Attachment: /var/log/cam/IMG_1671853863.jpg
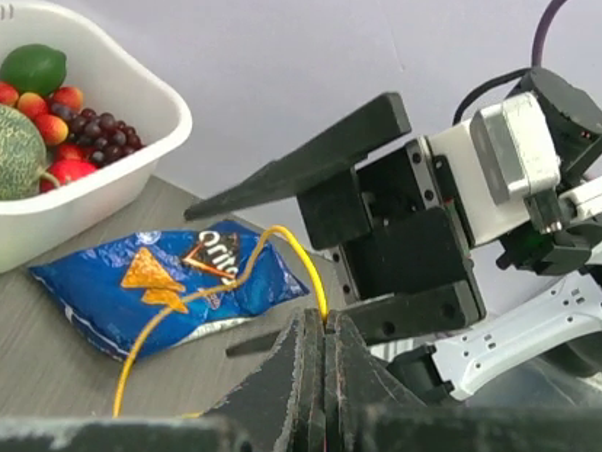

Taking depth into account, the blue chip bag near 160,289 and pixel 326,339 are twenty-four inches apart.
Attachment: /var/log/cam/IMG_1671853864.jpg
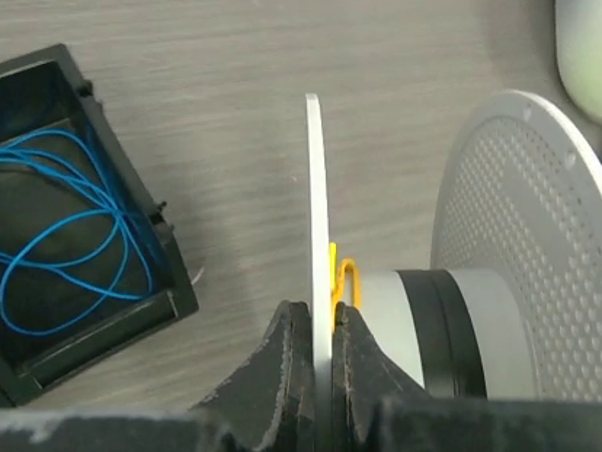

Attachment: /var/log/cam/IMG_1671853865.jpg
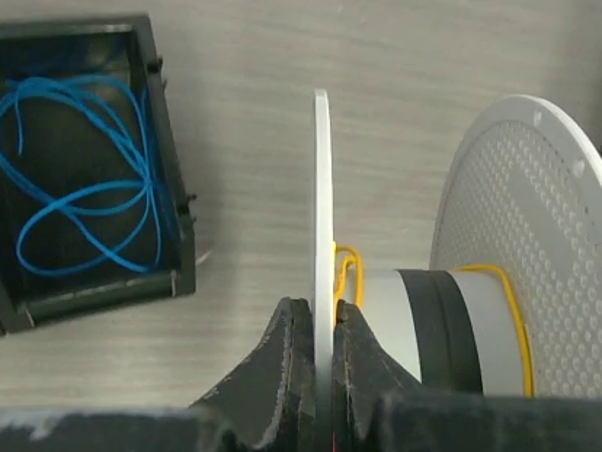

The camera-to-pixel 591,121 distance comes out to twenty-two inches.
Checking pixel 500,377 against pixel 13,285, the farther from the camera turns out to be pixel 13,285.
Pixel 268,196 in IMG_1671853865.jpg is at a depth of eighteen inches.
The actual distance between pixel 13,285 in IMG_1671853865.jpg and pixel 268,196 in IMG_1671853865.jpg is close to seven inches.
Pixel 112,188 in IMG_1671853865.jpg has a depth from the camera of sixteen inches.
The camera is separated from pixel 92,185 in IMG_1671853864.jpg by sixteen inches.
